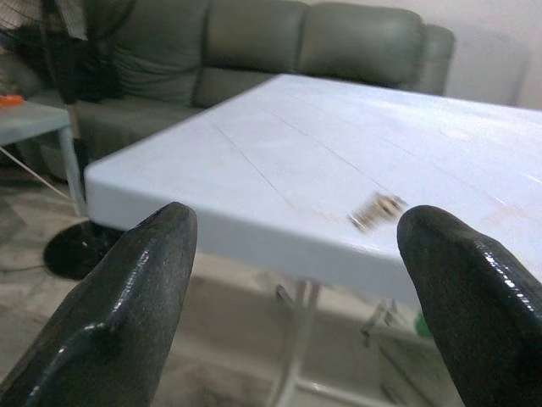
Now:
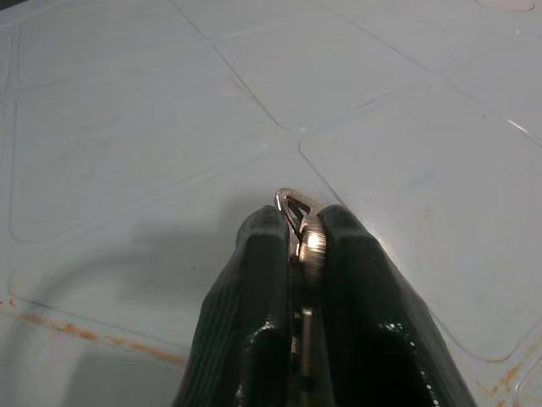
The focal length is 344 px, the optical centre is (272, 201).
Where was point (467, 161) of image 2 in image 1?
[445, 183]
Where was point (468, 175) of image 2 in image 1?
[445, 187]
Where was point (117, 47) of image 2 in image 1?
[262, 130]
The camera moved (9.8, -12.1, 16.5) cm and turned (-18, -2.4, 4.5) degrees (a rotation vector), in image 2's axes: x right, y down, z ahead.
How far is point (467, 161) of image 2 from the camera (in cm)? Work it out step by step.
In image 1: (445, 183)
Lens distortion: small
Without the rotation = (445, 183) rotated by (18, 2.4, -4.5) degrees = (471, 51)
Parallax in y = 51 - 161 = -110 px
Pixels from centre = 51 - 201 = -150 px
Depth = (focal length * move down - pixels from centre * move ahead) / parallax = (344 * (-12.1) - (-150) * 16.5) / (-110) = (-4162.4 - (-2475)) / (-110) = -1687.4 / (-110) = 15.3 cm
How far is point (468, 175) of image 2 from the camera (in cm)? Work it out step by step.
In image 1: (445, 187)
Lens distortion: small
Without the rotation = (445, 187) rotated by (18, 2.4, -4.5) degrees = (471, 56)
Parallax in y = 56 - 175 = -119 px
Pixels from centre = 56 - 201 = -145 px
Depth = (focal length * move down - pixels from centre * move ahead) / parallax = (344 * (-12.1) - (-145) * 16.5) / (-119) = (-4162.4 - (-2392.5)) / (-119) = -1769.9 / (-119) = 14.9 cm
